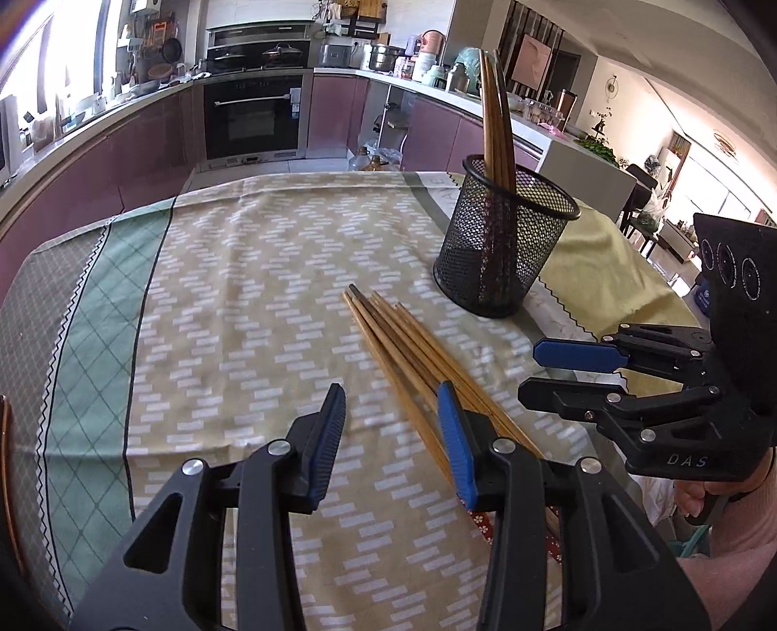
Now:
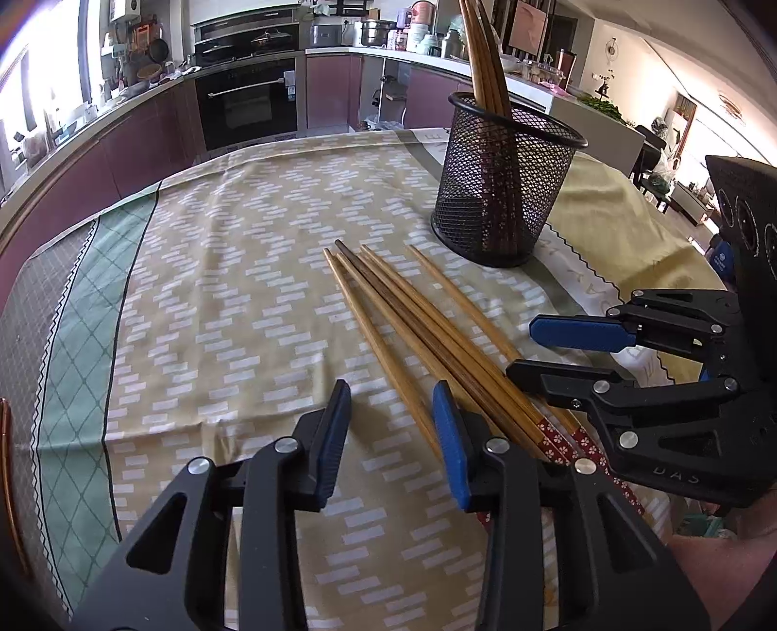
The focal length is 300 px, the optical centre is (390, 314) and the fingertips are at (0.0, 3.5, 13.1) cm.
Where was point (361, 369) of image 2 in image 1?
[374, 404]
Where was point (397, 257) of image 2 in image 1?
[404, 305]
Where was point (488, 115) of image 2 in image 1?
[496, 187]
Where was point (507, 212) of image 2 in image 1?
[503, 269]
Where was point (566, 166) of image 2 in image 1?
[559, 233]
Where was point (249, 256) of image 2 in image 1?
[269, 291]
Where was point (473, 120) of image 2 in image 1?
[481, 187]
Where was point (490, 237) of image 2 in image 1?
[486, 290]
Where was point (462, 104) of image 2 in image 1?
[472, 171]
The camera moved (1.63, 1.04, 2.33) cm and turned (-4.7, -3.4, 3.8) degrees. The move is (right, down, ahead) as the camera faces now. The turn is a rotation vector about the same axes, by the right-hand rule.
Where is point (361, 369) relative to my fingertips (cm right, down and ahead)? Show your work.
Match in image 1: (374, 404)
Lens distortion: small
Without the rotation = (374, 404) rotated by (4.7, 3.4, -3.8) degrees = (397, 378)
Disparity in x = 397 - 361 = 36 px
Pixels from centre = 397 - 390 = 7 px
Depth = (focal length * move right - pixels from centre * move ahead) / disparity = (300 * 1.63 - 7 * 2.33) / 36 = (489 - 16.31) / 36 = 472.69 / 36 = 13.1 cm
Right of the camera = (x - centre x) * depth / focal length = (361 - 390) * 13.1 / 300 = -1.3 cm
Down from the camera = (y - centre y) * depth / focal length = (369 - 314) * 13.1 / 300 = 2.4 cm
From the fingertips = (right, down, depth) - fingertips = (-1.3, 2.4, 13.1) - (0.0, 3.5, 13.1) = (-1.3, -1.1, 0.0) cm
If I closed now, would that point be between the fingertips? yes
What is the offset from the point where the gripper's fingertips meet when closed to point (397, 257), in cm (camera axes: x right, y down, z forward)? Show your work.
Match in image 1: (404, 305)
Lens distortion: small
Without the rotation = (404, 305) rotated by (4.7, 3.4, -3.8) degrees = (421, 279)
Disparity in x = 421 - 397 = 24 px
Pixels from centre = 421 - 390 = 31 px
Depth = (focal length * move right - pixels from centre * move ahead) / disparity = (300 * 1.63 - 31 * 2.33) / 24 = (489 - 72.23) / 24 = 416.77 / 24 = 17.4 cm
Right of the camera = (x - centre x) * depth / focal length = (397 - 390) * 17.4 / 300 = 0.4 cm
Down from the camera = (y - centre y) * depth / focal length = (257 - 314) * 17.4 / 300 = -3.3 cm
From the fingertips = (right, down, depth) - fingertips = (0.4, -3.3, 17.4) - (0.0, 3.5, 13.1) = (0.4, -6.8, 4.3) cm
If I closed now, would that point be between the fingertips? no
